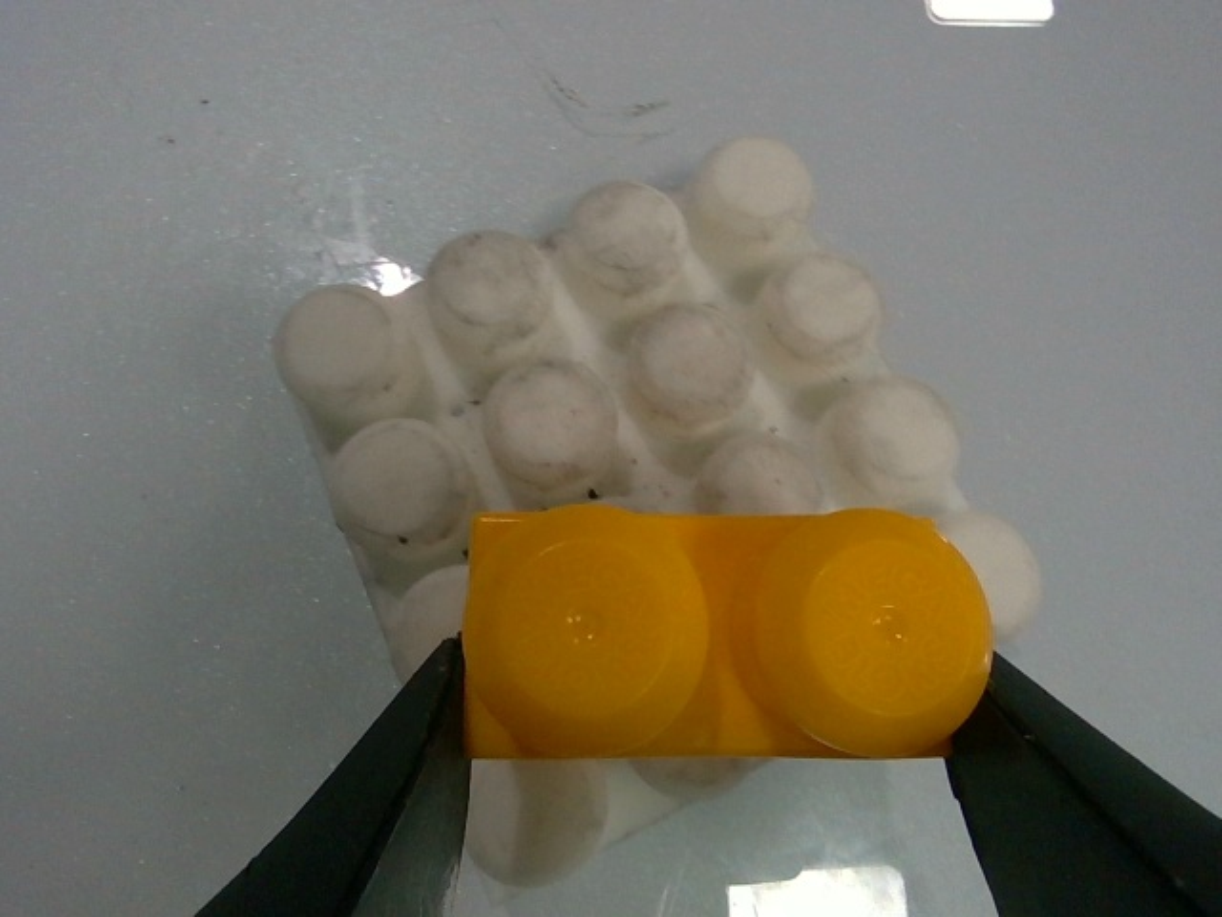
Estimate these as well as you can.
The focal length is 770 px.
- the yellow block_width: 1 in
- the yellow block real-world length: 2 in
